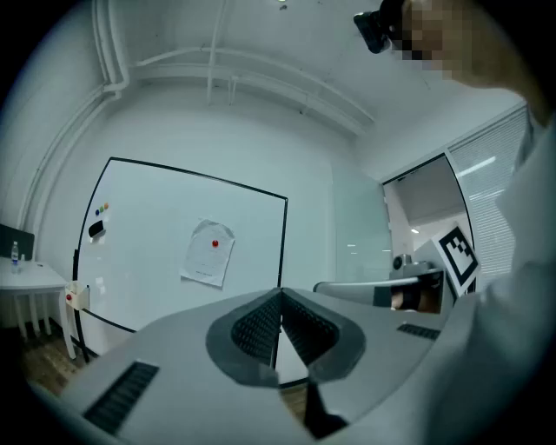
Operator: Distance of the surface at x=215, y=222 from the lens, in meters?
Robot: 0.615
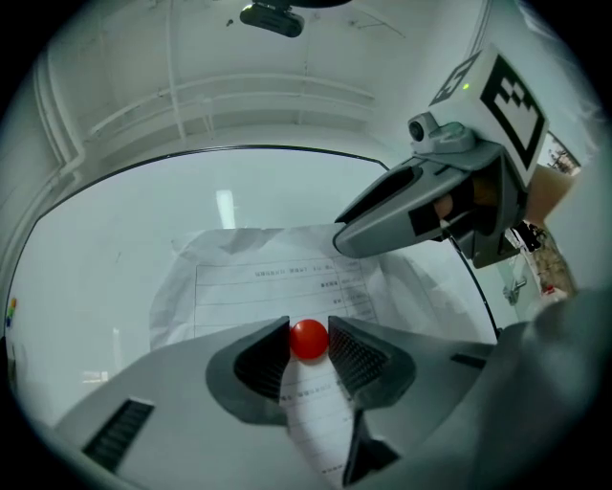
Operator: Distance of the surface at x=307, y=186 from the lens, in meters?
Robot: 0.204
